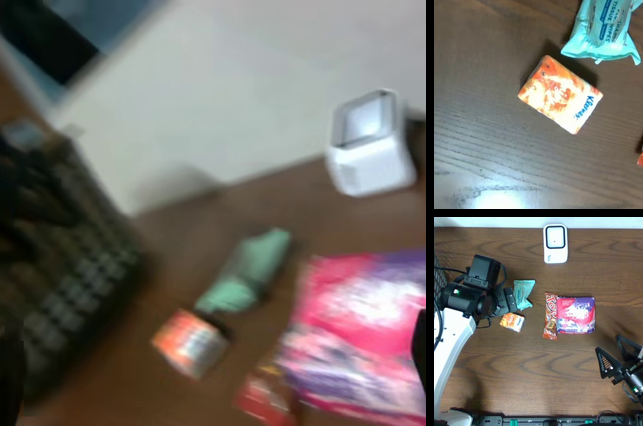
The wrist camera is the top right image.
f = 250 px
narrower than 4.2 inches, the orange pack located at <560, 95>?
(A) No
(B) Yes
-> (B) Yes
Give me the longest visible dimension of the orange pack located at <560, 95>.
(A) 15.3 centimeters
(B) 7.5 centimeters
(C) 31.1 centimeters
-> (B) 7.5 centimeters
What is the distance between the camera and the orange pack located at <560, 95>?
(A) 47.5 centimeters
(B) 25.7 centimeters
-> (B) 25.7 centimeters
